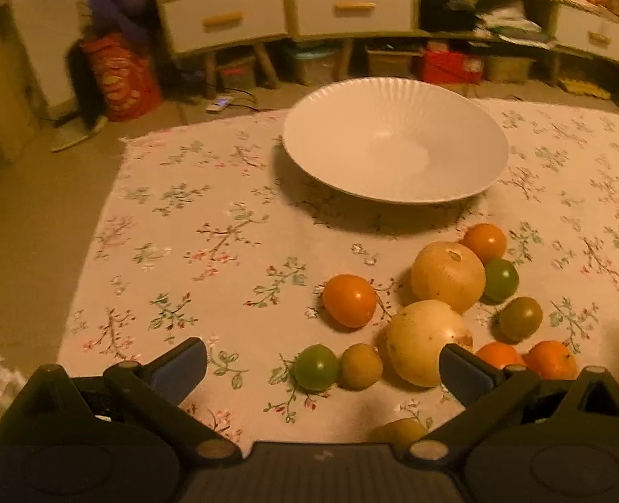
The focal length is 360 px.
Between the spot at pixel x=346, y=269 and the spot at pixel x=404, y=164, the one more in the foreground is the spot at pixel x=346, y=269.
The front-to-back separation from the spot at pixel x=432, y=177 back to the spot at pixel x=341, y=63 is 79 centimeters.
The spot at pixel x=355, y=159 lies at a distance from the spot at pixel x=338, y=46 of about 93 centimeters.
